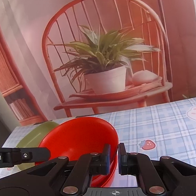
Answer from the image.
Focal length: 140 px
Q1. Can you tell how far point column 131, row 102 is from the camera? In mm, please. Digits only.
A1. 516

Q2. How far is point column 111, row 77 from where the picture was taken? In mm, please. Digits only.
A2. 482

Q3. What is the Euclidean distance between point column 111, row 77 and point column 111, row 94? In mm, please. Digits only.
A3. 65

